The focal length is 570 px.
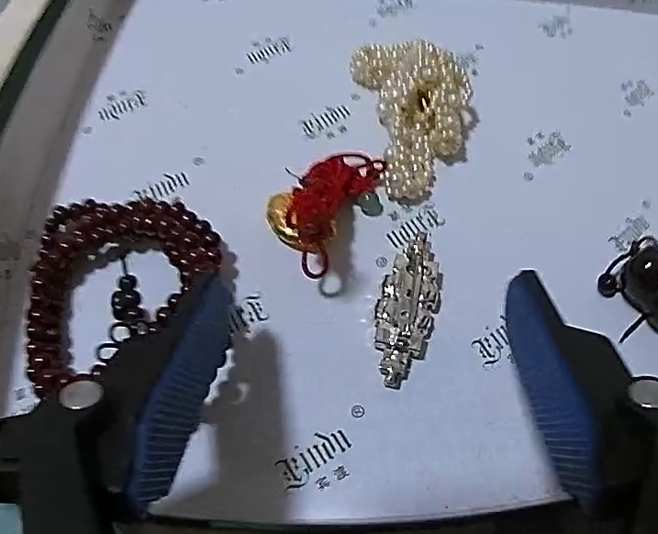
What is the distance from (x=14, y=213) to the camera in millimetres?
152

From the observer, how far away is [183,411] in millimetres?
94

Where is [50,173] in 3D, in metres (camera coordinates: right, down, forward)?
(-0.092, -0.027, 0.169)

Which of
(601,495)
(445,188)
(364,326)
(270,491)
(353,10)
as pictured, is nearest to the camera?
(601,495)

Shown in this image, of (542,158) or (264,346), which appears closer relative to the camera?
(264,346)

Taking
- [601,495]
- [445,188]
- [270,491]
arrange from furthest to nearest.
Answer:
[445,188]
[270,491]
[601,495]

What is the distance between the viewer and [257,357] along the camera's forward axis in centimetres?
14.5

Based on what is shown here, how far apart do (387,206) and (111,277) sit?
0.09 meters

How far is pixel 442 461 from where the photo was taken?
0.13m

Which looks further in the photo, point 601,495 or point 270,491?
point 270,491

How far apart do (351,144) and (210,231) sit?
0.06m

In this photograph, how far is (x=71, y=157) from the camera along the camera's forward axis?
6.88 inches

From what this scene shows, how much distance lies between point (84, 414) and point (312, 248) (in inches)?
3.54

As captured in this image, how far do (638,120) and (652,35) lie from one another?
66 mm

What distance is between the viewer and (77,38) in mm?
185

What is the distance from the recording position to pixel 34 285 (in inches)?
5.69

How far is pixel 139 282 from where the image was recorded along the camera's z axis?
15.4 centimetres

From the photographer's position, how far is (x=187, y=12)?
0.21 metres

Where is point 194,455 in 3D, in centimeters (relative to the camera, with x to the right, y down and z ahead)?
(-3.3, 4.8, 13.2)

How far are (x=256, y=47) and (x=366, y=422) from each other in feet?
0.47

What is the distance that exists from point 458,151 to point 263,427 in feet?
0.35

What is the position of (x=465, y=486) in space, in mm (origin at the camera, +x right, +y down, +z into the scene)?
(32, 56, 130)

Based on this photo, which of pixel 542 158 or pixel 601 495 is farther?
pixel 542 158
